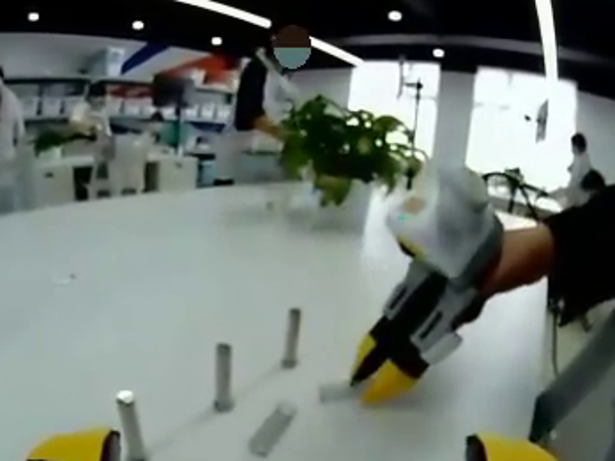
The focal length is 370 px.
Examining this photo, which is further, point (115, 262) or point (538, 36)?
point (538, 36)

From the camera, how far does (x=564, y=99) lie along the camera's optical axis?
11.893ft

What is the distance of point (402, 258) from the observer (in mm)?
744

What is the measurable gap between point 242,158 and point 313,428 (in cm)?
158.2

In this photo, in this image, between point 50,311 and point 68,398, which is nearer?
point 68,398

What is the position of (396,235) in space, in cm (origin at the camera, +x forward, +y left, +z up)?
(27.5, -6.6, -0.3)

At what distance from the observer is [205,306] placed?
44.5 cm

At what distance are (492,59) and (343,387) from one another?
197.86 inches

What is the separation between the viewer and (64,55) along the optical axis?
3631 millimetres

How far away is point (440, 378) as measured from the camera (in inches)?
13.14

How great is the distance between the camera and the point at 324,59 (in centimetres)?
533.9

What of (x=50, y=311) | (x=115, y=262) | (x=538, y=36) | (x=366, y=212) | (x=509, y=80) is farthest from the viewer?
(x=509, y=80)

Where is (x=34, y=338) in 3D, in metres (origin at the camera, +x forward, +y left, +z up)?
(0.309, 0.291, -0.108)

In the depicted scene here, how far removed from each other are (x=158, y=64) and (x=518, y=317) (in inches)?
202.45

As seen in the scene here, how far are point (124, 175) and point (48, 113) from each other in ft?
7.03

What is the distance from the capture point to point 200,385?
29.3cm

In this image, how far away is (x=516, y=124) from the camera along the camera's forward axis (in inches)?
159.30

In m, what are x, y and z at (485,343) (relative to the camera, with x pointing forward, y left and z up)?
(0.410, -0.220, -0.135)

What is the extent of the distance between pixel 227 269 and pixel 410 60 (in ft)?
16.49

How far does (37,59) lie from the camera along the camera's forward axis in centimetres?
340.1

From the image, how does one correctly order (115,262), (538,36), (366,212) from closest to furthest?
(115,262) → (366,212) → (538,36)

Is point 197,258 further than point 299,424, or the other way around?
point 197,258

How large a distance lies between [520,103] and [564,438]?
484.5cm
